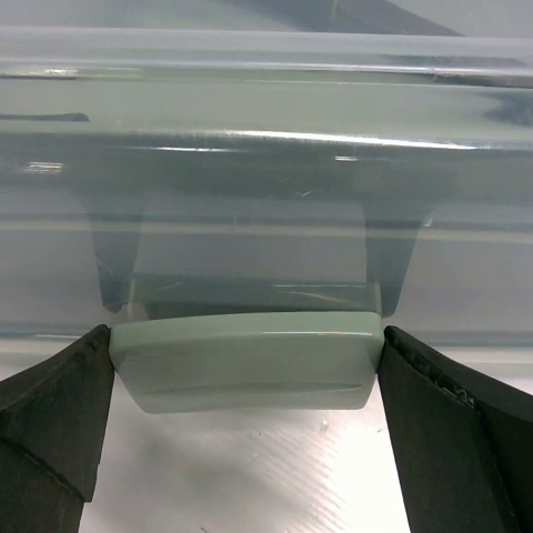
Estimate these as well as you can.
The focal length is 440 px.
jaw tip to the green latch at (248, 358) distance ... 0.8 inches
